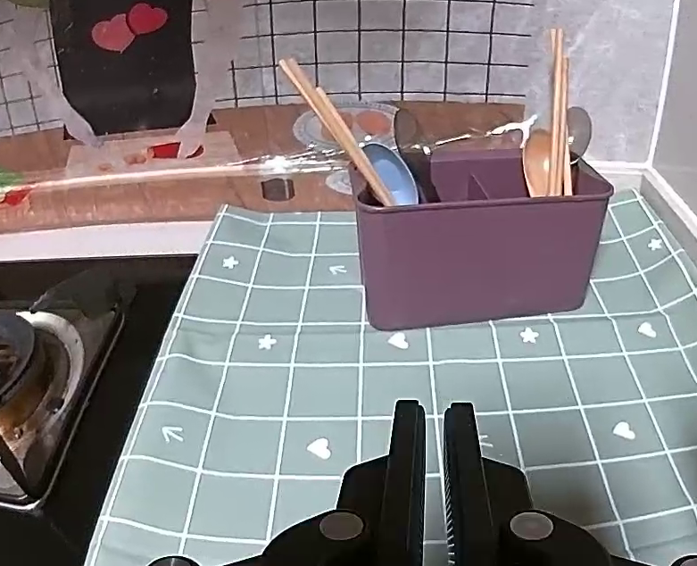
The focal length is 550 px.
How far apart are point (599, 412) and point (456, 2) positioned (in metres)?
0.365

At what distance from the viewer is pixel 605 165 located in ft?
1.704

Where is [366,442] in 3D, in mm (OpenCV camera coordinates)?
(10, 100, 335)

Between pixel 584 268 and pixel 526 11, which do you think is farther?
pixel 526 11

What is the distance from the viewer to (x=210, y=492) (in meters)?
0.308

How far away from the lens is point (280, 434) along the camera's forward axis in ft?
1.130

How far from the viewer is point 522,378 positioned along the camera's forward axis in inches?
14.40

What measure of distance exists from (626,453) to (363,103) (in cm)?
38.2

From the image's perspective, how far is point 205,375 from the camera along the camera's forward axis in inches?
15.19

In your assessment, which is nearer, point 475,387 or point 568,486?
point 568,486

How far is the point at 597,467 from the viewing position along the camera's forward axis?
0.298m

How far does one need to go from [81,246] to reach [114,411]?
259mm

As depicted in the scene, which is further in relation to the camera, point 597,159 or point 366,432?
point 597,159

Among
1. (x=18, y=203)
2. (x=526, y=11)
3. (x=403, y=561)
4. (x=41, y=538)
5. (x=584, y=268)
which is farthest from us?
(x=18, y=203)

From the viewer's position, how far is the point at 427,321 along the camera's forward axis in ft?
1.346

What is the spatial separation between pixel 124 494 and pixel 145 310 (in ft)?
0.613

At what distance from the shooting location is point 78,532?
0.921 feet

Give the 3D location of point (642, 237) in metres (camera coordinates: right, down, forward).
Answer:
(0.275, -0.043, 0.464)

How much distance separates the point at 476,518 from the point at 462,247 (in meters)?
0.304

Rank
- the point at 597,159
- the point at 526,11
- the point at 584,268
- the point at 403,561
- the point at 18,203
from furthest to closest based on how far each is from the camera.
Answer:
the point at 18,203
the point at 597,159
the point at 526,11
the point at 584,268
the point at 403,561

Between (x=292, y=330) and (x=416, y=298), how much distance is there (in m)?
0.100

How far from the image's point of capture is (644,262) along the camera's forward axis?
1.459 ft

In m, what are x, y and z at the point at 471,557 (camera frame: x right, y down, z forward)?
(0.018, 0.042, 0.075)
